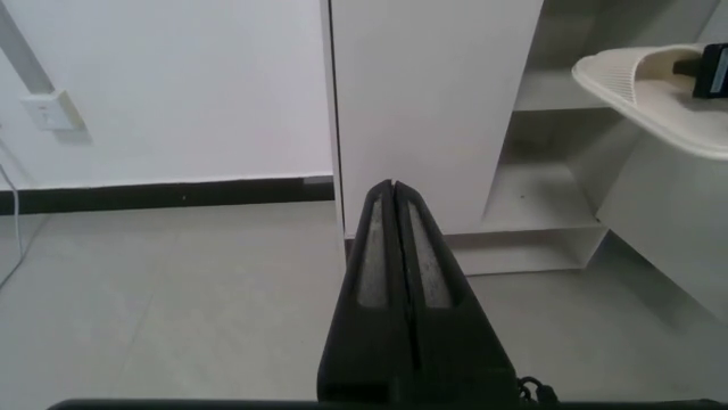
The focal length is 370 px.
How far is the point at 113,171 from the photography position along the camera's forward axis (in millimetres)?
682

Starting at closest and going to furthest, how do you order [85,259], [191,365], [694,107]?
[694,107] → [191,365] → [85,259]

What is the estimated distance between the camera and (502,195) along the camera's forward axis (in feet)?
1.91

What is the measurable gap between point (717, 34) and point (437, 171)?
308 millimetres

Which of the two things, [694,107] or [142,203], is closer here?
[694,107]

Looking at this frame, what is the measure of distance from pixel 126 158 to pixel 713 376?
3.208ft

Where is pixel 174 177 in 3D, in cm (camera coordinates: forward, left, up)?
(69.5, 35.3, 6.1)

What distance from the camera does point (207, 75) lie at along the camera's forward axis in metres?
0.58

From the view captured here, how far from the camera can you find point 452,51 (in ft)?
1.19

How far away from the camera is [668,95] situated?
0.28m

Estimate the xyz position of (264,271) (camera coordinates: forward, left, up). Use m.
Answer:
(0.623, 0.164, -0.103)

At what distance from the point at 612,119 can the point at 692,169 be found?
135 mm

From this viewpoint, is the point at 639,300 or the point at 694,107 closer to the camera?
the point at 694,107

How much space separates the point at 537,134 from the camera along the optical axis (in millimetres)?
665

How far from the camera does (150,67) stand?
0.57 meters

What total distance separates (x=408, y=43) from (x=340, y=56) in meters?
0.07

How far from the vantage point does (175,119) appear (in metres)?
0.63

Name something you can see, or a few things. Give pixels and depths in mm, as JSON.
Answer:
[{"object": "white slippers", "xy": [659, 84], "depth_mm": 294}]
